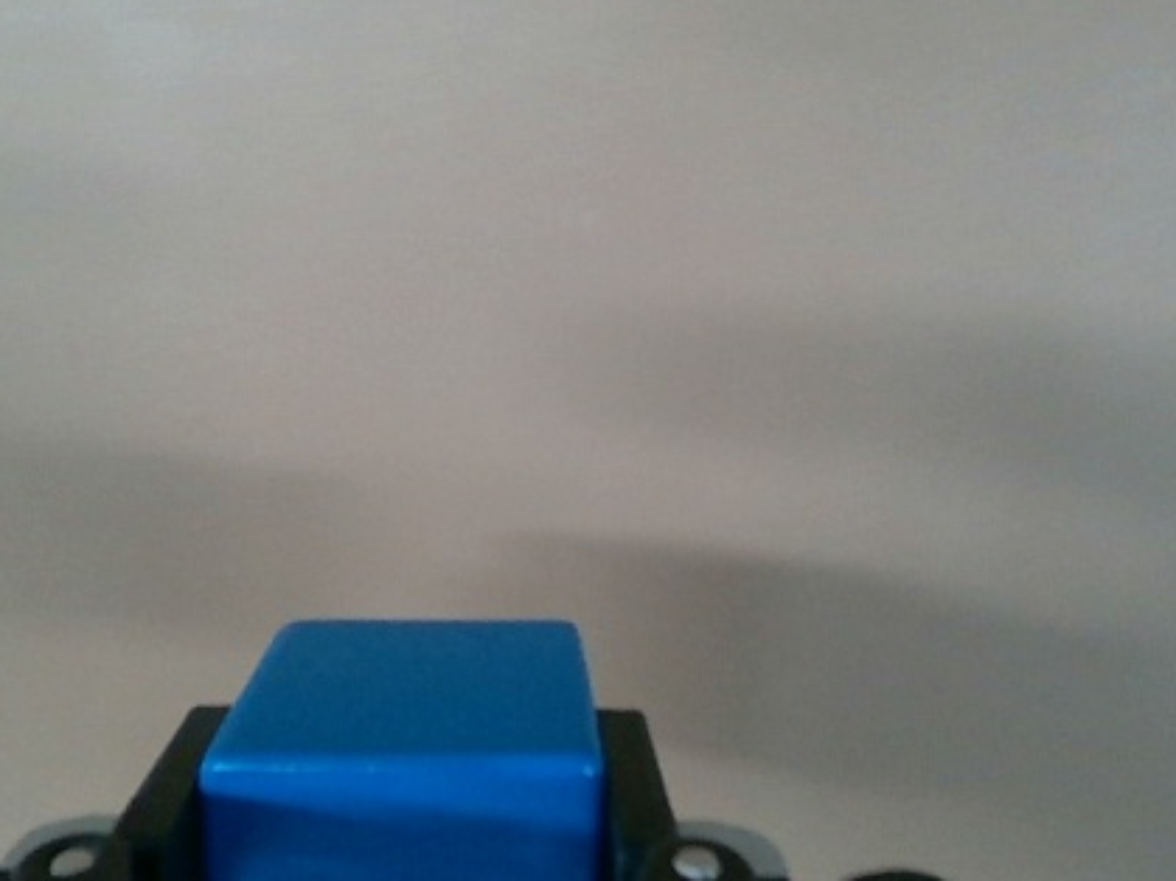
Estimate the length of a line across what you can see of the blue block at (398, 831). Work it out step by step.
Real size ≈ 4.6 cm
Opposite edges: (206, 831), (602, 831)
Size in the image = 602 − 206 = 396 px
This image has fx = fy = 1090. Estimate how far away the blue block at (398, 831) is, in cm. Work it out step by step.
Distance from the camera = focal length × real size ÷ size in the image = 1090 × 4.6 ÷ 396 = 12.7 cm
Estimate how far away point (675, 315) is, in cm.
27.7
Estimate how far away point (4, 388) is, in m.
0.304
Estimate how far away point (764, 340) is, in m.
0.275
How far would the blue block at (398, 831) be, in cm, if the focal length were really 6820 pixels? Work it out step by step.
Distance from the camera = focal length × real size ÷ size in the image = 6820 × 4.6 ÷ 396 = 79.2 cm
